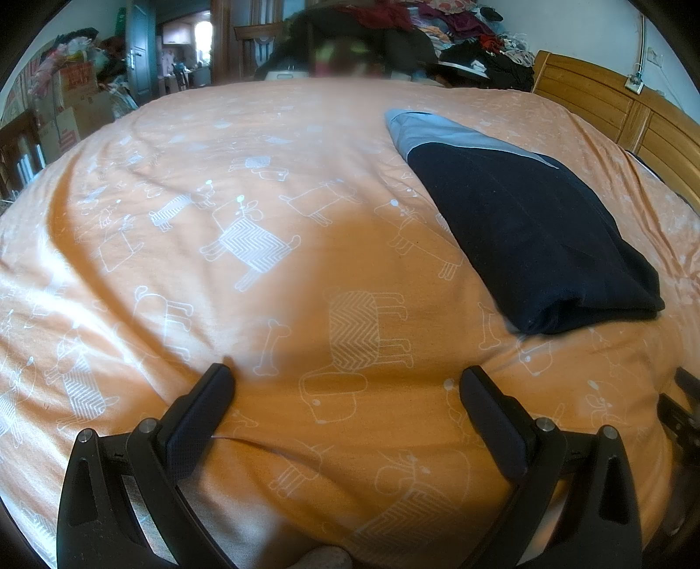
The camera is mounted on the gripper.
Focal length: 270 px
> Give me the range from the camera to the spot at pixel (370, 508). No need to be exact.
7 cm
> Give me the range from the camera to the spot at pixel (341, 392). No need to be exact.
10 cm
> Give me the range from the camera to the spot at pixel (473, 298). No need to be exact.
12 cm
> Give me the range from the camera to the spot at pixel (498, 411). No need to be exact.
7 cm
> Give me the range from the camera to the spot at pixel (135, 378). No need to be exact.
9 cm
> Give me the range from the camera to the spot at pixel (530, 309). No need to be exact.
10 cm
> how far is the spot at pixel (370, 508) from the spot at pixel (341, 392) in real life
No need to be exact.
4 cm
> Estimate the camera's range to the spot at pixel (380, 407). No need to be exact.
9 cm
